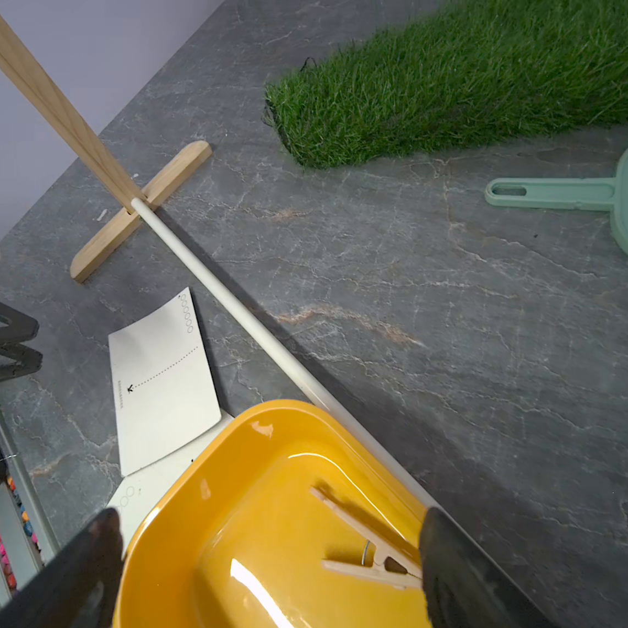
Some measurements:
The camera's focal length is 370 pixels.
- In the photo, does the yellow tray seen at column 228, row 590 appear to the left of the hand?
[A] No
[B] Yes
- [B]
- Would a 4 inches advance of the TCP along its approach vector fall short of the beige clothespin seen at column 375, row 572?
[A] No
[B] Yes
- [A]
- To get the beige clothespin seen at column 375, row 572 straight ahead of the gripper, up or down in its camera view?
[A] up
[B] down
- [B]
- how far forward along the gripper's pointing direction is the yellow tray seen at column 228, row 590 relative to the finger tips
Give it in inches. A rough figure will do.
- 3 inches
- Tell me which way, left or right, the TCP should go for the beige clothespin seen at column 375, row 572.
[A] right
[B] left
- [A]
